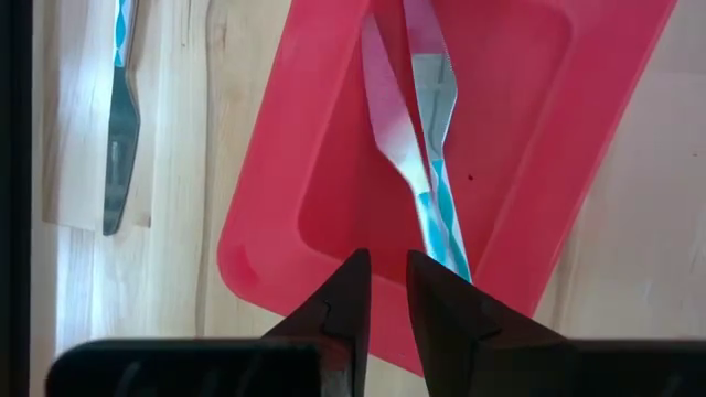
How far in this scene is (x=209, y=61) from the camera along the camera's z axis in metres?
0.213

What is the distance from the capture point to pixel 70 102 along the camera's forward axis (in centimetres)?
23.3

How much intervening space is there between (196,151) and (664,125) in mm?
254

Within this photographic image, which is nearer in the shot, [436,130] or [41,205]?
[436,130]

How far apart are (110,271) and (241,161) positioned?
0.124 m

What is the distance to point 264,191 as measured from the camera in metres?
0.167

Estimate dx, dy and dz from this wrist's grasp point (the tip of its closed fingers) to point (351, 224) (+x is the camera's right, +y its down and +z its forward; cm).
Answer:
(-1.3, -0.6, 9.7)

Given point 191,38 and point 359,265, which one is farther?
point 191,38

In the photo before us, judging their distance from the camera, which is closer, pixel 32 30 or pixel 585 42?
pixel 585 42

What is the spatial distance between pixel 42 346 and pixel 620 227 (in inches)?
15.10

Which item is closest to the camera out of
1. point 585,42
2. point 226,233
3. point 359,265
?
point 359,265

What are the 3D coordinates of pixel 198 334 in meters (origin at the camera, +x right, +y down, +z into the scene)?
(-0.104, 0.088, 0.234)

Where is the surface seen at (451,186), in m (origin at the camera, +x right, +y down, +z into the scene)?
(0.052, -0.008, 0.194)

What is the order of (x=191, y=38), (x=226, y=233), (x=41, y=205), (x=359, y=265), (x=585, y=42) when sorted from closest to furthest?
(x=359, y=265), (x=226, y=233), (x=585, y=42), (x=191, y=38), (x=41, y=205)

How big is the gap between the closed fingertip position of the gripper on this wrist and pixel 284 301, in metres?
0.064

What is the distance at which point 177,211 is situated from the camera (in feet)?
0.747

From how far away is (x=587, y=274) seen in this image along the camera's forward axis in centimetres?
18.6

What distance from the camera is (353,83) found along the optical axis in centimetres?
19.8

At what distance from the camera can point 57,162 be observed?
24.0 centimetres

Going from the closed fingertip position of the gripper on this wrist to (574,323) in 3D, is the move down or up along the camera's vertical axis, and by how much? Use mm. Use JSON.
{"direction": "down", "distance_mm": 46}

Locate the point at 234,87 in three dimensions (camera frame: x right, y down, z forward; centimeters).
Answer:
(-7.2, -6.8, 21.2)

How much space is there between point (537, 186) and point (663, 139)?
0.062m

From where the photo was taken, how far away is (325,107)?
0.198 m

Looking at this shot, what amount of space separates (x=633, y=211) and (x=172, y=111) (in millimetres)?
265

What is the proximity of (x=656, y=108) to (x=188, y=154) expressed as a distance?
0.257m

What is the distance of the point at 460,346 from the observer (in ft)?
0.214

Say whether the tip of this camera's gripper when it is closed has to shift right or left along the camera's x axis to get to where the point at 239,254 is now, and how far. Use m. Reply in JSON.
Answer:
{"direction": "left", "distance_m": 0.061}
